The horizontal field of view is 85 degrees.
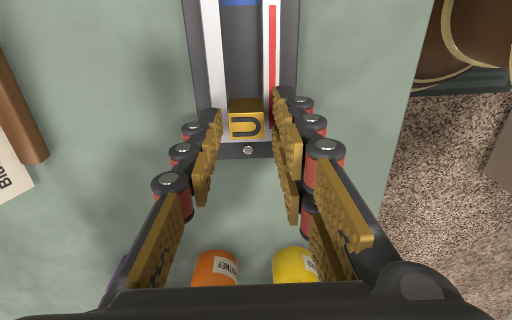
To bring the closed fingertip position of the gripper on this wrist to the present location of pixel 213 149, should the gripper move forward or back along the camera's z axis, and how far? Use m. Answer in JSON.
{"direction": "back", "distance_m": 0.018}

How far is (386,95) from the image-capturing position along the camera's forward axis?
0.660ft

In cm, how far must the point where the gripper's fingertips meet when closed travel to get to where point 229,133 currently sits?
1.3

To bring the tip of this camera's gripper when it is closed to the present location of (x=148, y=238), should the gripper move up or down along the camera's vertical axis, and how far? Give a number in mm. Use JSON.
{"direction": "down", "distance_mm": 40}

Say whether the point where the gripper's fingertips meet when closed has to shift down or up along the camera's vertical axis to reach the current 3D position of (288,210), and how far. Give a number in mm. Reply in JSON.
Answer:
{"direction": "down", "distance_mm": 40}

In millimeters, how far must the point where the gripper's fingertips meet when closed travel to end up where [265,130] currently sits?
25

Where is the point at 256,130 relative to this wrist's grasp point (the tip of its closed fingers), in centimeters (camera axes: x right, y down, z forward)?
(0.6, -0.2, 0.4)

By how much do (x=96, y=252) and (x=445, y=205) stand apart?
4.946ft

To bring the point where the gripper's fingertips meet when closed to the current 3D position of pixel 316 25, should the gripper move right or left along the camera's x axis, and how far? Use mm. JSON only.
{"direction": "right", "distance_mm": 44}

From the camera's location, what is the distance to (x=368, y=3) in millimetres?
171

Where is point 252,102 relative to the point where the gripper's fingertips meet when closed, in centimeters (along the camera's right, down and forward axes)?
(0.3, -2.1, 1.5)

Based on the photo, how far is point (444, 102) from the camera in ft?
3.504

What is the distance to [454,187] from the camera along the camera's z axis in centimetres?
127.9

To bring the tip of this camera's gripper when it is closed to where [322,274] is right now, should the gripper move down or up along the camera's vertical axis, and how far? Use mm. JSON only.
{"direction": "down", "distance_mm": 58}

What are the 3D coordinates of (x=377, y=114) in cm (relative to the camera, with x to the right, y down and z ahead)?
(9.1, -3.4, 20.9)

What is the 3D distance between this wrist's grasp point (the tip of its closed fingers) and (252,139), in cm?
2.6

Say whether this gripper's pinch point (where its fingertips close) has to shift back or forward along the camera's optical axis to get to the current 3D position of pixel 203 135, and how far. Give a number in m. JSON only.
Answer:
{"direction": "back", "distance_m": 0.023}

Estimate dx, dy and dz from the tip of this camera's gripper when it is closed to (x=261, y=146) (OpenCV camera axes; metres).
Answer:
(0.009, 0.006, 0.043)

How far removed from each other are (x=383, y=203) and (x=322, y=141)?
136.1 cm

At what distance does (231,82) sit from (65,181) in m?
0.166
